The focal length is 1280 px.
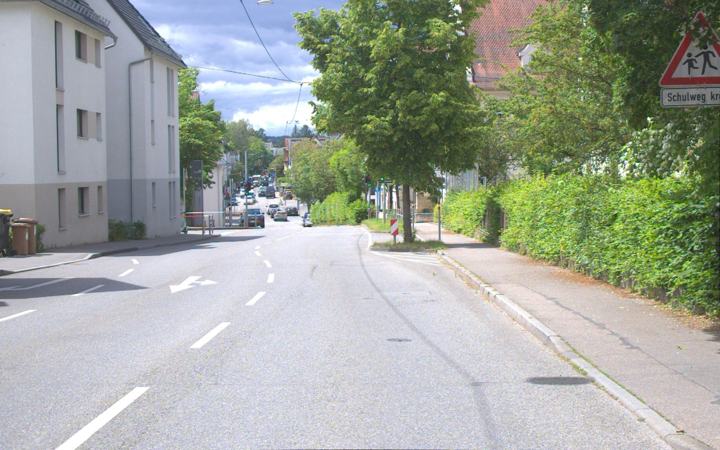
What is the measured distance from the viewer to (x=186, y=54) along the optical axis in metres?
64.8

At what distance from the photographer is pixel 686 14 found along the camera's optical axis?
1407 cm

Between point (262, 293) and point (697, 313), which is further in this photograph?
point (262, 293)

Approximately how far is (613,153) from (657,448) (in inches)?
609

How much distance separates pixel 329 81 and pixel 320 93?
0.48 metres

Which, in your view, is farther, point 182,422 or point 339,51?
point 339,51

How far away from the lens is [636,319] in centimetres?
1546

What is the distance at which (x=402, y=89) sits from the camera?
40.6m

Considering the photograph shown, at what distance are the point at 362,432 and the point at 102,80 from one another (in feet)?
138

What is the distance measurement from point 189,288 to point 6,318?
5961 millimetres

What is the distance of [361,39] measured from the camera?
41.5m

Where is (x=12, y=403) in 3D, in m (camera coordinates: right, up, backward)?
(-2.61, -1.38, -9.71)

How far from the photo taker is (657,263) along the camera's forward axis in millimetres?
17375

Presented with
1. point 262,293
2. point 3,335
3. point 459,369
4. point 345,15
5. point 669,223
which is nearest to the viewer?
point 459,369

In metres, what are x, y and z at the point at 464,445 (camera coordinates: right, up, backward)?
(0.68, -1.41, -8.13)

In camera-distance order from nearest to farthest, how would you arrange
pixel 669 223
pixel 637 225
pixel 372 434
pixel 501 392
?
pixel 372 434, pixel 501 392, pixel 669 223, pixel 637 225

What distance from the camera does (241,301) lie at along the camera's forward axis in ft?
67.1

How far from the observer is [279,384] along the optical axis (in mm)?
10861

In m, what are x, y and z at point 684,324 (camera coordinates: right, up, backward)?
(3.72, -1.17, -14.61)

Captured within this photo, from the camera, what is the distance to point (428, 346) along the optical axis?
1392 cm

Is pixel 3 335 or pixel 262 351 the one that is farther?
pixel 3 335

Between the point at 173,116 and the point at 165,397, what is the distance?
52.7 meters

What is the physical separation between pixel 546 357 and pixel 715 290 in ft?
9.00
